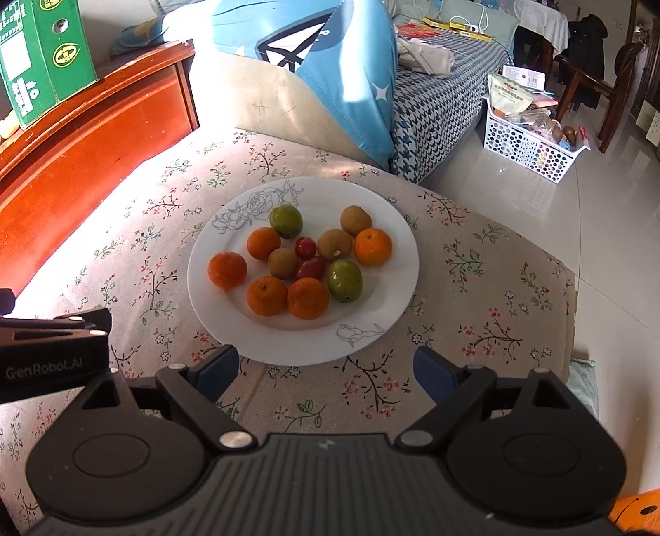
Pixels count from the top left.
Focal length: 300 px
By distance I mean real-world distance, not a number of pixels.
The distance separating the point at (118, 385) and the point at (542, 135) is roughly 47.4 in.
The point at (108, 224) sits 12.7 in from the camera.
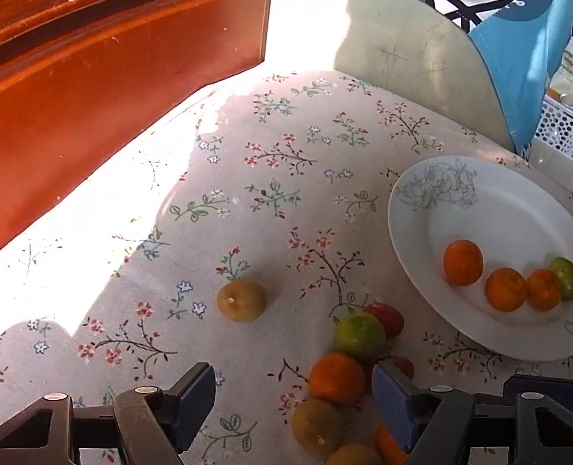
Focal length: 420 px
The distance separating the point at (23, 178) and the point at (50, 156) is roughly 1.1 in.
The point at (41, 371) sits 8.1 in from the camera.
